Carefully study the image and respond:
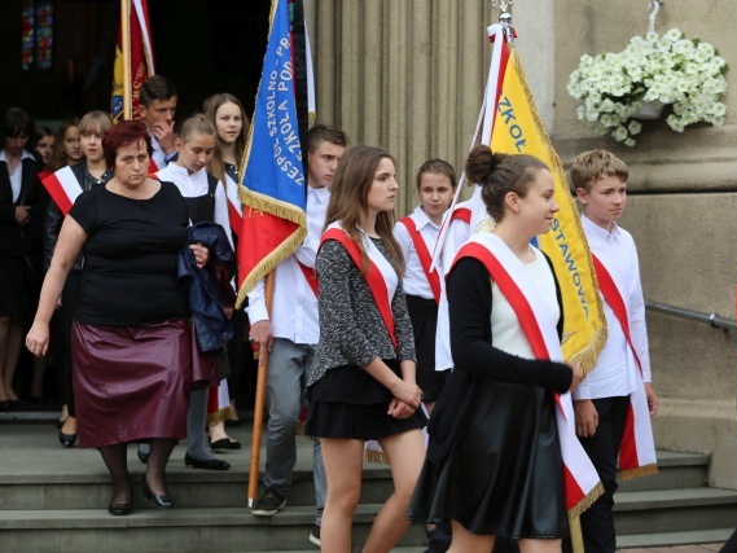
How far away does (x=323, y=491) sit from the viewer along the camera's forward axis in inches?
425

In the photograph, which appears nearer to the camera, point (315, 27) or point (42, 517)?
point (42, 517)

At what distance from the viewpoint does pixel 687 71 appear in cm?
1339

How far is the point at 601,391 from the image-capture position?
10.2 meters

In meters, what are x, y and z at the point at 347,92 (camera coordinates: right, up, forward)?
(-0.14, 1.20, 15.57)

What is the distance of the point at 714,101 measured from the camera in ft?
44.0

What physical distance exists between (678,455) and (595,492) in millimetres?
5091

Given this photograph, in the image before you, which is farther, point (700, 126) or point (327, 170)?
point (700, 126)

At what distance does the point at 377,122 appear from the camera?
15.4 meters

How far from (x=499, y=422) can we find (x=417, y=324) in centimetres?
348

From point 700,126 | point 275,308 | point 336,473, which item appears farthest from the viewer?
point 700,126

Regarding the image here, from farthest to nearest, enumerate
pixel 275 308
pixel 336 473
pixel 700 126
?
pixel 700 126
pixel 275 308
pixel 336 473

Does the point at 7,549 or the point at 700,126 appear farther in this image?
the point at 700,126

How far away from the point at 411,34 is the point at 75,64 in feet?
23.0

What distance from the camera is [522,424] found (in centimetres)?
787

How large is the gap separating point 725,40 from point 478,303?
6108 millimetres

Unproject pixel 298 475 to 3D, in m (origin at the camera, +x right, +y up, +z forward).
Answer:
(-0.34, -0.97, 11.60)

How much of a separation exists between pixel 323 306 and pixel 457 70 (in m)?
5.92

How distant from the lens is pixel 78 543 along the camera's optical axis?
1089 cm

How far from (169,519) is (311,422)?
178cm

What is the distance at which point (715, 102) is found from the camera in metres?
13.4

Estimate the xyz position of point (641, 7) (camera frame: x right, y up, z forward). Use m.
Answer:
(1.62, 1.60, 14.11)

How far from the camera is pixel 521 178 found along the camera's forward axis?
8.04 m
